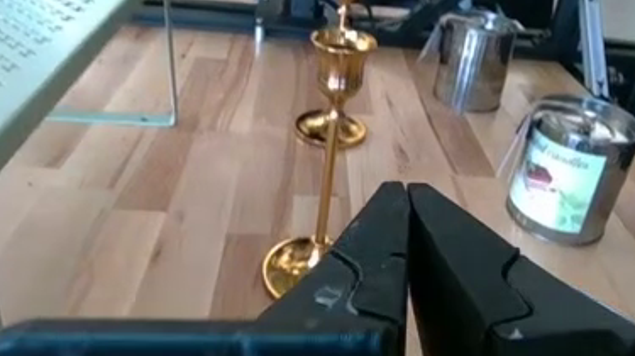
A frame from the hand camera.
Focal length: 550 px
Could you tell me the width of the paper tag located at column 557, row 177 (m)? Roughly is fine.
Answer:
About 0.05 metres across.
Report the depth value at the paper tag located at column 557, row 177. Measure in m. Roughly is fine.
Answer:
Its depth is about 0.39 metres.
